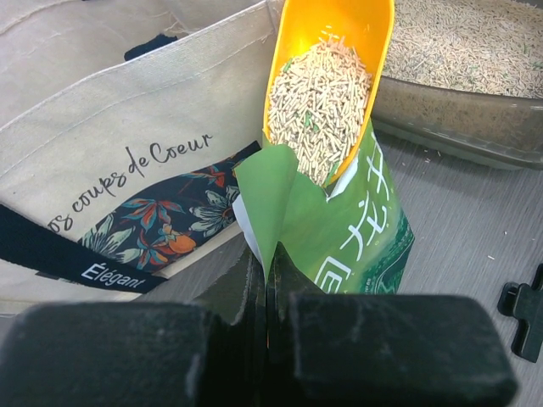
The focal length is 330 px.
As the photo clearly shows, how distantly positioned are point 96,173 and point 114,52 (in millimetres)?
145

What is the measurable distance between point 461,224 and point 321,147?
27.3cm

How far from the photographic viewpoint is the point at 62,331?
1.26 inches

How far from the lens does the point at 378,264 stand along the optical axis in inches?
9.71

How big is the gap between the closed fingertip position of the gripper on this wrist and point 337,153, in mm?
66

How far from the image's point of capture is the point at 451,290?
1.171ft

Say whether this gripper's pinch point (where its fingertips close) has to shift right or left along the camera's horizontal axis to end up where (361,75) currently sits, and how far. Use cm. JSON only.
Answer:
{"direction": "right", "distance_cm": 5.2}

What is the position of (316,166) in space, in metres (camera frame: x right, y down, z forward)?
(0.024, -0.021, 0.180)

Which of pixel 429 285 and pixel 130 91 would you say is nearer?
pixel 130 91

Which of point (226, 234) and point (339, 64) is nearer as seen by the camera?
point (339, 64)

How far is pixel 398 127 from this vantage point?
0.36m

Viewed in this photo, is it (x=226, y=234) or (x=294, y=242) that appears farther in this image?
(x=226, y=234)

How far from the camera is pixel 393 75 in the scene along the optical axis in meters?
0.42

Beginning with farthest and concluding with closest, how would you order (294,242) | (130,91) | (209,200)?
(209,200) → (130,91) → (294,242)

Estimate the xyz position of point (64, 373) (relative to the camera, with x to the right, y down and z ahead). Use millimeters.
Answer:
(-19, 15, 30)

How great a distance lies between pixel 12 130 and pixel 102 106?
58 millimetres

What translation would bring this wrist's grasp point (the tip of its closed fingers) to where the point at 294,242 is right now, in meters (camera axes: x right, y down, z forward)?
(0.014, 0.000, 0.015)

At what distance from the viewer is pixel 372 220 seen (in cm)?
21.3

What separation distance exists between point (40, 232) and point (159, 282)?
17.3 centimetres

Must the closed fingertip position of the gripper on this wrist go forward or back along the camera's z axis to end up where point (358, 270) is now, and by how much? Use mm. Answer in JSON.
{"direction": "forward", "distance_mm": 80}

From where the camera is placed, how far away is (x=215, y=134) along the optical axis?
0.835ft

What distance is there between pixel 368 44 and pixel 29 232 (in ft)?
0.90

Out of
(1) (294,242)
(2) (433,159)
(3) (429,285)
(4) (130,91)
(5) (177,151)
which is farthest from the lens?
(2) (433,159)

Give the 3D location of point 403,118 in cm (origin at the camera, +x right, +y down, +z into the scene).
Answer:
(13.5, -9.0, 34.2)

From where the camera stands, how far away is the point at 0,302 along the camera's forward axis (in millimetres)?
292

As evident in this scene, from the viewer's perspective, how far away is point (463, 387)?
2.9 centimetres

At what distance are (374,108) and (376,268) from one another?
0.19 metres
